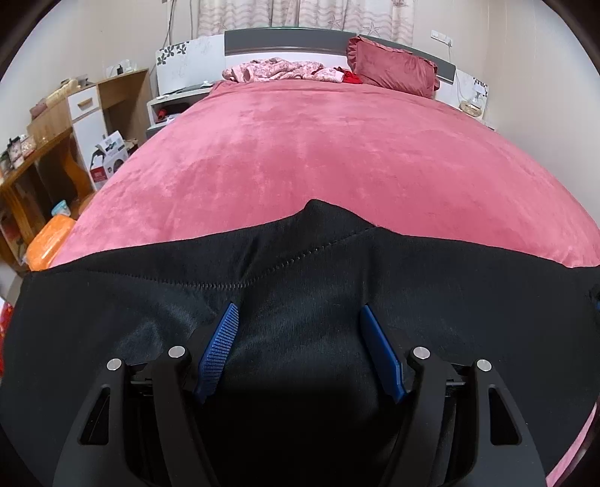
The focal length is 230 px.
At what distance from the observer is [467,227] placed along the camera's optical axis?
0.578 ft

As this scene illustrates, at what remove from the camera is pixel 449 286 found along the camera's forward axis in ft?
0.392

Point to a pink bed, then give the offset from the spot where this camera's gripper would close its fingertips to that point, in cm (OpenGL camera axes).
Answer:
(319, 149), offset (2.2, 15.7, -13.1)

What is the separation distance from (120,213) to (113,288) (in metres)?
0.124

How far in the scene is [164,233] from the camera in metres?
0.163

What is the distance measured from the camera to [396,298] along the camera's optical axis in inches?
4.49

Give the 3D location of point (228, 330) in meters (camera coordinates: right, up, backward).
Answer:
(-0.031, -0.034, -0.092)

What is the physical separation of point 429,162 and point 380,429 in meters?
0.317

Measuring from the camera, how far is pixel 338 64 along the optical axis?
1.199m

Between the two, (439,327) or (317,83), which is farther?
(317,83)

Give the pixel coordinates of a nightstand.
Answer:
(480, 89)

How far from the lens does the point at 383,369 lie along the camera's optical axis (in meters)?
0.074

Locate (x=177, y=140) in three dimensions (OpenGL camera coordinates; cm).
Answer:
(-20.6, 18.4, -31.4)

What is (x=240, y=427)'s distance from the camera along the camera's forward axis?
0.071m

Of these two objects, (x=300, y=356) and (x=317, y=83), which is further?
(x=317, y=83)

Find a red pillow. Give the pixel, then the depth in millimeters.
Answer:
(394, 67), 1104 millimeters

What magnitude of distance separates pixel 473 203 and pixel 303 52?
1.571 meters

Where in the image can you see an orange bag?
(49, 244)

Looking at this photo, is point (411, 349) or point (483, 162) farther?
point (483, 162)

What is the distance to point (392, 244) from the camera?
132 mm

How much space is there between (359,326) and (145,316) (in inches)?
4.36
